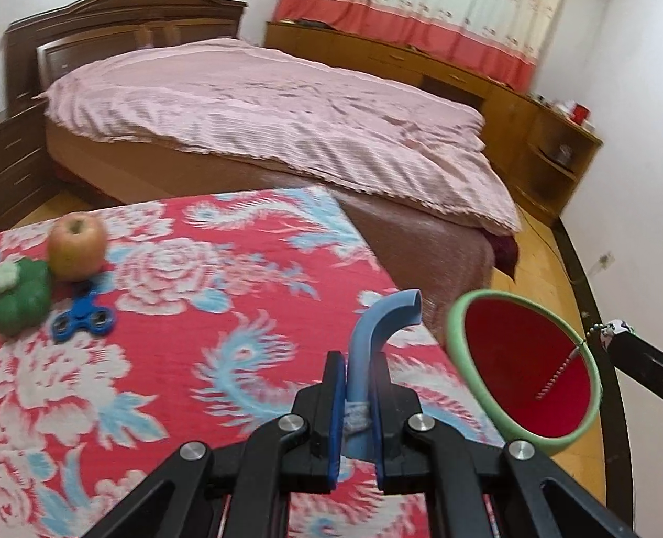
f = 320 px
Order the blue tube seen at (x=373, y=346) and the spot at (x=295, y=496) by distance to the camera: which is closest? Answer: The blue tube seen at (x=373, y=346)
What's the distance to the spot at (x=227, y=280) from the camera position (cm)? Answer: About 30.8 centimeters
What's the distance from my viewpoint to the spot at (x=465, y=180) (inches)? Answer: About 27.2 inches
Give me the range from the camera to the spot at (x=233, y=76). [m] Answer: About 1.297 meters
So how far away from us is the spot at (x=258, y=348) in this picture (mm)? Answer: About 258 millimeters
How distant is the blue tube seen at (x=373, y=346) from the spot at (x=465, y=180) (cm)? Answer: About 68.6 centimeters
